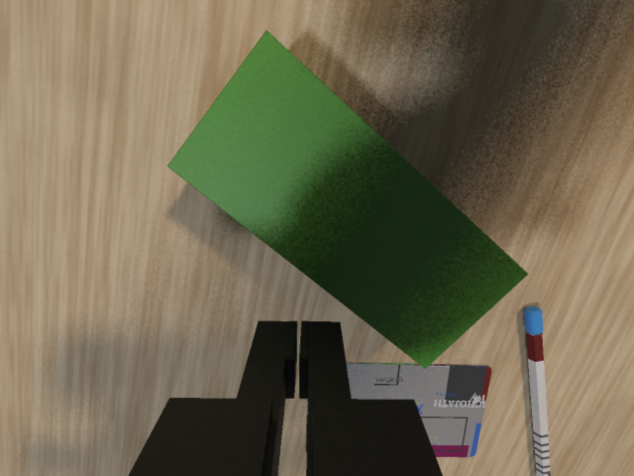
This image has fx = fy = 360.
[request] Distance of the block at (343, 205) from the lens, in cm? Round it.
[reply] Approx. 11 cm
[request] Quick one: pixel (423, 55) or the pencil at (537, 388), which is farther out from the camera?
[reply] The pencil at (537, 388)
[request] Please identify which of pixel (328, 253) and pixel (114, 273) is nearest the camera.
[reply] Pixel (328, 253)
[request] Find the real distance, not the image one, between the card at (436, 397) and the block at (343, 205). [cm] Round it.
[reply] Approx. 12 cm
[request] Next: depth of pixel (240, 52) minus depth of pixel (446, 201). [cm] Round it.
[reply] Approx. 2 cm
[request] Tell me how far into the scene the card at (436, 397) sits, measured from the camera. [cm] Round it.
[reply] Approx. 17 cm
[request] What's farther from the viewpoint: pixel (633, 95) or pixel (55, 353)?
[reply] Pixel (55, 353)
